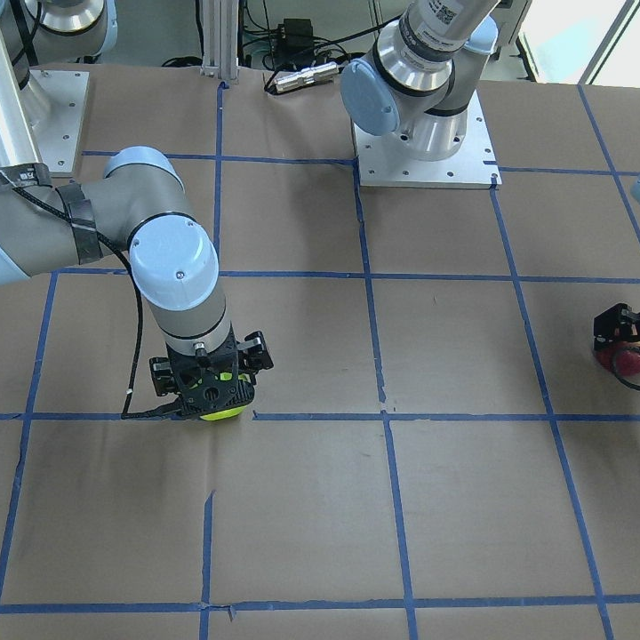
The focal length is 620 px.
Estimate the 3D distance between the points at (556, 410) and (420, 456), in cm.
21.7
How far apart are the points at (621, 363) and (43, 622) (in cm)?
83.8
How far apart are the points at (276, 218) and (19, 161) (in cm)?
52.0
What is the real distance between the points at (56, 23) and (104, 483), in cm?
66.1
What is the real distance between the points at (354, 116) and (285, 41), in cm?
148.4
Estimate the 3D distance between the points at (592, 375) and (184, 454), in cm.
60.2
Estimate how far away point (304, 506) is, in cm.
79.8
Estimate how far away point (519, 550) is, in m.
0.783
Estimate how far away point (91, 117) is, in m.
1.124
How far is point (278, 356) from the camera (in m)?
0.903
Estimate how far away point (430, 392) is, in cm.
89.0
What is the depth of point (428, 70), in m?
0.845
